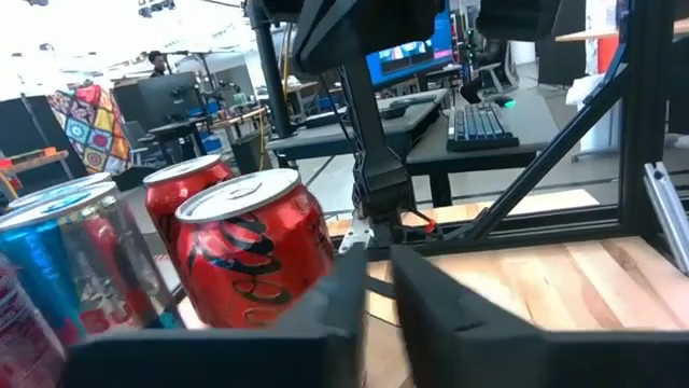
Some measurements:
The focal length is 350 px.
**Question:** What's the range from the camera to pixel column 154, row 61? (Unit: cm)
**Answer:** about 438 cm

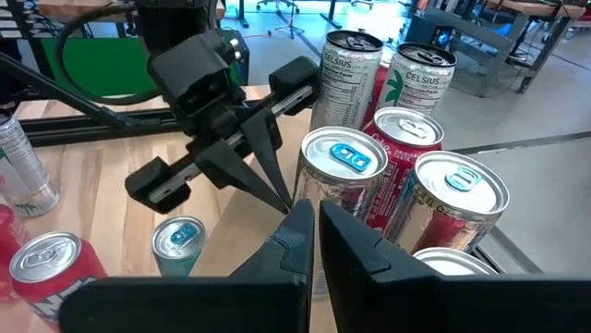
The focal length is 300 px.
**Question:** What's the range from the camera to pixel column 170, row 159? (Unit: cm)
**Answer:** about 58 cm

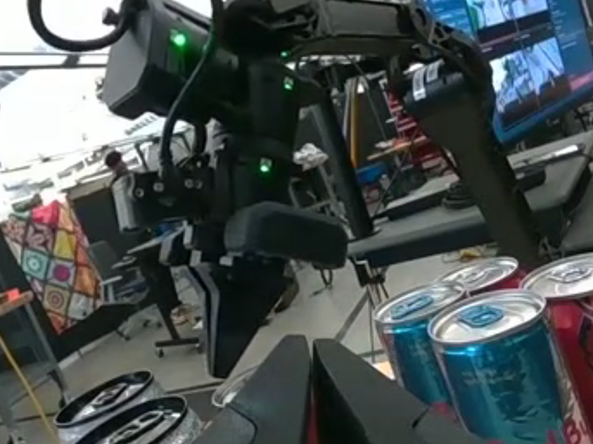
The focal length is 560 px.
**Question:** What's the range from the camera to pixel column 420, row 318? (Unit: cm)
**Answer:** about 28 cm

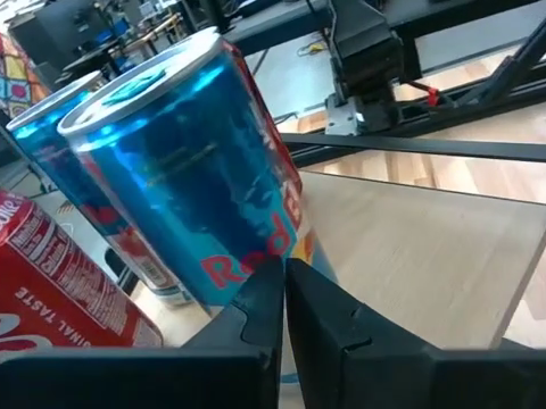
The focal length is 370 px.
**Question:** What's the range from the camera to pixel column 188, row 202? (Unit: cm)
**Answer:** about 10 cm

